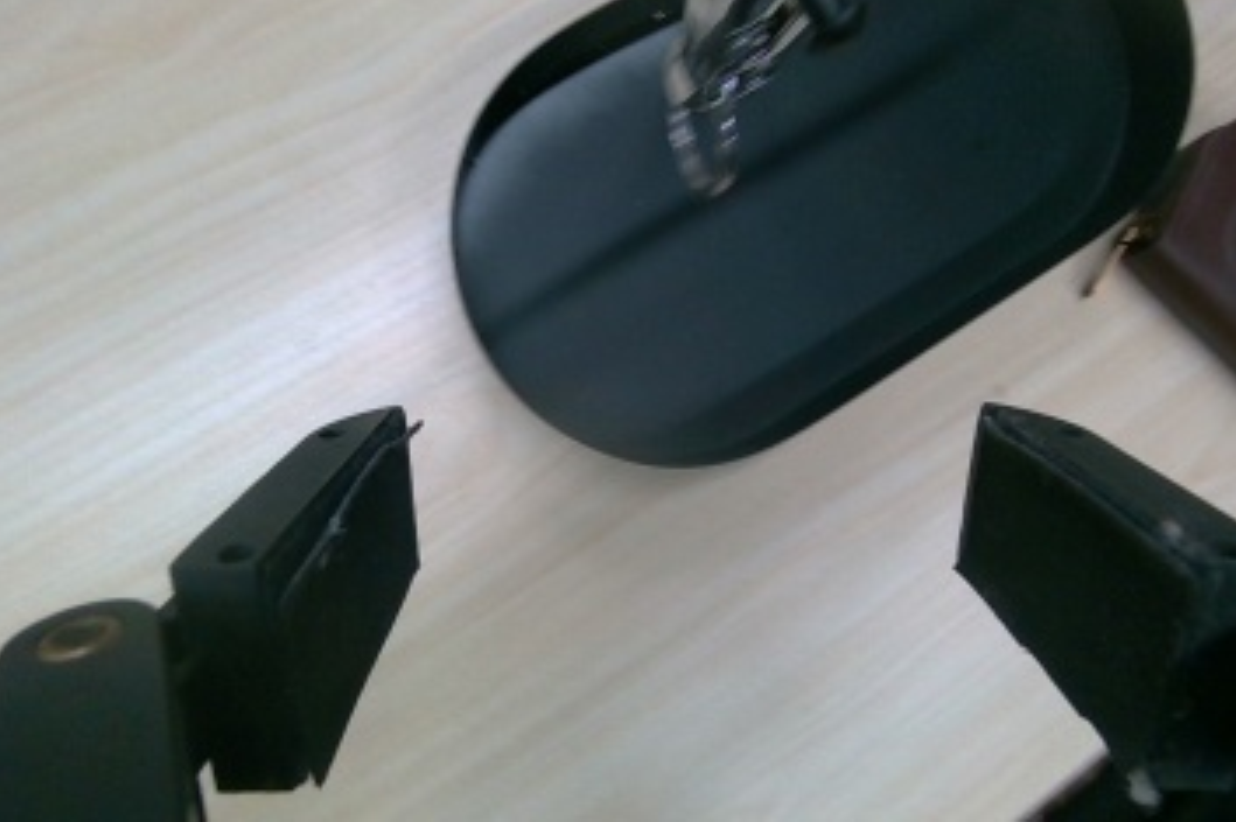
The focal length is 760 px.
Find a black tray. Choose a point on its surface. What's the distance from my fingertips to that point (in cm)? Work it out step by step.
Where the fingertips would meet: at (685, 446), depth ≈ 11.2 cm
Black tray: at (691, 320), depth ≈ 27.5 cm
Forward = object depth - fingertip depth = 27.5 - 11.2 = 16.3 cm
Right of the fingertips ≈ 1.8 cm
Down from the fingertips ≈ -3.6 cm
Distance = sqrt(forward^2 + right^2 + down^2) = sqrt(16.3^2 + 1.8^2 + (-3.6)^2) = 16.8 cm
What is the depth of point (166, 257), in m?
0.244
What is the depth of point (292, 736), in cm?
6.7
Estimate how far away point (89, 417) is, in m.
0.240
